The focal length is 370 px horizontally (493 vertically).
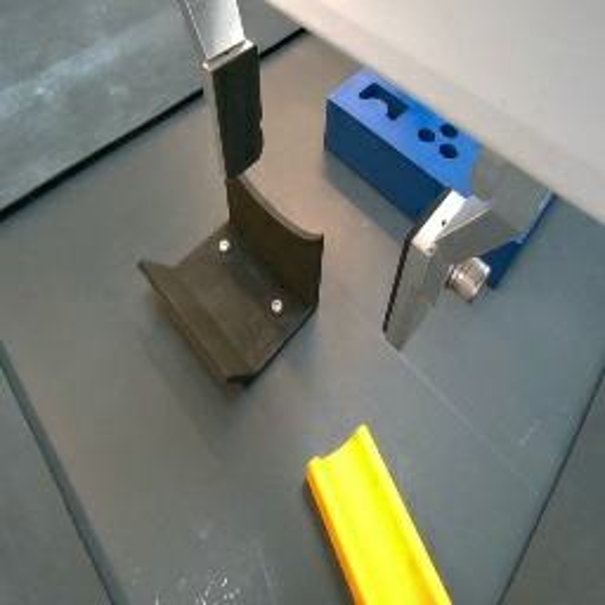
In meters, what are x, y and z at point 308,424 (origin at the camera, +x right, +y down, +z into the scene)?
(0.010, 0.073, 0.295)

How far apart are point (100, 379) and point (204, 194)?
18.1 cm

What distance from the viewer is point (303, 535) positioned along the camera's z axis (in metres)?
0.259

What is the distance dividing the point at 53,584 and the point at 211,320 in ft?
0.562

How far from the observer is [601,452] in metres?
0.266

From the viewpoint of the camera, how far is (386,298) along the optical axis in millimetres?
350

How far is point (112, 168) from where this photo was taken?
422mm

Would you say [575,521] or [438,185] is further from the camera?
[438,185]

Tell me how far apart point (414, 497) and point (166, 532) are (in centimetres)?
18.0

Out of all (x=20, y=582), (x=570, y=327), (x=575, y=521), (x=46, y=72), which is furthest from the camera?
(x=46, y=72)

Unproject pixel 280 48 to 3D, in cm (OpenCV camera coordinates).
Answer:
(-2.3, -28.4, 54.6)

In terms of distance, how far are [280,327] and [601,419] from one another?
26.0 cm

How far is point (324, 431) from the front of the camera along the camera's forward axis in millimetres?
292

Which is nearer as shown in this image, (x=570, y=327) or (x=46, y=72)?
(x=570, y=327)

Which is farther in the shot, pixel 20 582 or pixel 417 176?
pixel 417 176

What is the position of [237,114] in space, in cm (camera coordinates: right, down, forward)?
(-2.7, -6.5, 16.9)

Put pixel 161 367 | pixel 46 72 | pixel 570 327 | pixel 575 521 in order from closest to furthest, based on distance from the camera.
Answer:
pixel 575 521 → pixel 161 367 → pixel 570 327 → pixel 46 72

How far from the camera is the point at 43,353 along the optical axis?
0.318m

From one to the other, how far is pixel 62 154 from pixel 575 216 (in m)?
0.569

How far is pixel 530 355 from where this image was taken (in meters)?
0.326

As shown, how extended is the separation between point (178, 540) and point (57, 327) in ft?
0.609

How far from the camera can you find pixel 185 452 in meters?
0.283

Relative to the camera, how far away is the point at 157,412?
0.973ft
